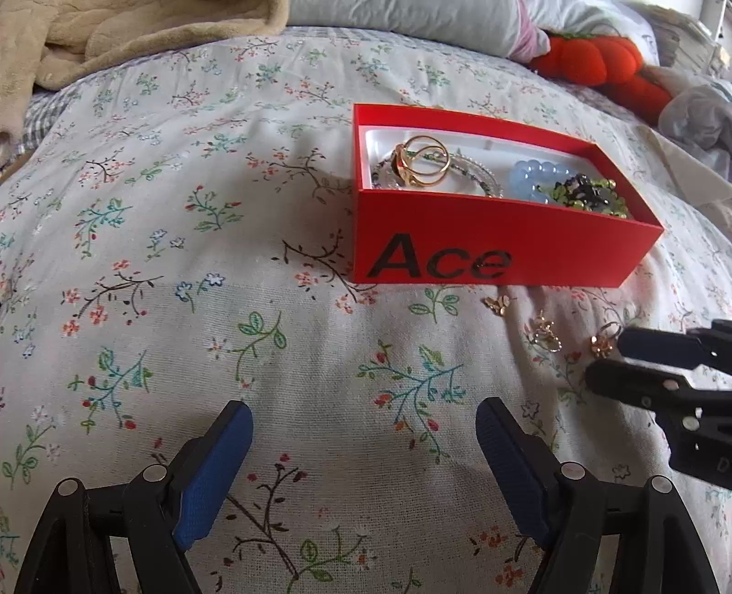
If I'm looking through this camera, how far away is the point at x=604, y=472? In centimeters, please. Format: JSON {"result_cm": 11.2}
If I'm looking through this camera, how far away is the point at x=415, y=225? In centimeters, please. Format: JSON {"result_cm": 13.8}
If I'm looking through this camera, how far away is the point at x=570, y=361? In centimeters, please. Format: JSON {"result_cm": 15.0}
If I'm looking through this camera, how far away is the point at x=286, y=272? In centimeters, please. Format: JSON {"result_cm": 15.7}
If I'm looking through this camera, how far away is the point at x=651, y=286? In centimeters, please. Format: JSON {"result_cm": 18.2}
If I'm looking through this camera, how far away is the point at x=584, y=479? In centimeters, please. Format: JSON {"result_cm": 6.3}
